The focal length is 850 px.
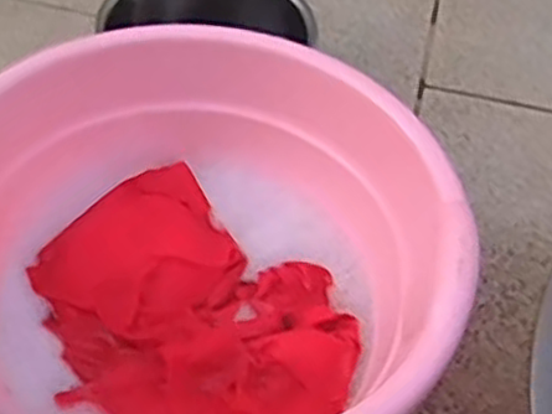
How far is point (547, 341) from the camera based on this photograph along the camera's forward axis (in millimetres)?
528

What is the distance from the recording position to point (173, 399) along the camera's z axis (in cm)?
60.8

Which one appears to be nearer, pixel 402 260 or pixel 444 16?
pixel 402 260

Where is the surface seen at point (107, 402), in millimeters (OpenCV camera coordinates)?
(-123, 143, 607)

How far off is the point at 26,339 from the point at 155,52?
25.0cm

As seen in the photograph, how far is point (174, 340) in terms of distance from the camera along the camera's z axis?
641 mm

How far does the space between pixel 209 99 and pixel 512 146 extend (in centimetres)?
34.6

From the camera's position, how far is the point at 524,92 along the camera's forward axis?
958 mm

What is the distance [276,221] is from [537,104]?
36.5cm

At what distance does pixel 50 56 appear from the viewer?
2.136 ft

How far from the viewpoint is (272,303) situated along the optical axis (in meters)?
0.682

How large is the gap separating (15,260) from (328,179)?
10.52 inches

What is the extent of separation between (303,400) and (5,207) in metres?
0.280

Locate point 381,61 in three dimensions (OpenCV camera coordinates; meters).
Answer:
(0.115, -0.160, 0.953)

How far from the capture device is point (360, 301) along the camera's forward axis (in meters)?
0.698

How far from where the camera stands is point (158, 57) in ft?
2.234

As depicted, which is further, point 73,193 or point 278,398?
point 73,193

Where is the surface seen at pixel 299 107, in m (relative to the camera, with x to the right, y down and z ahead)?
(0.019, -0.082, 0.701)

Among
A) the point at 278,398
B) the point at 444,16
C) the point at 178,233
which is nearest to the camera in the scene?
the point at 278,398

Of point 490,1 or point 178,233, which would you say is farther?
point 490,1

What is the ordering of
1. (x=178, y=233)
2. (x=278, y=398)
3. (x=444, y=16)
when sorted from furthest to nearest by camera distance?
(x=444, y=16)
(x=178, y=233)
(x=278, y=398)

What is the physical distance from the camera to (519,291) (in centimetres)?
76.0

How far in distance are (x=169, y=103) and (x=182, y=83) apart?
0.066 ft
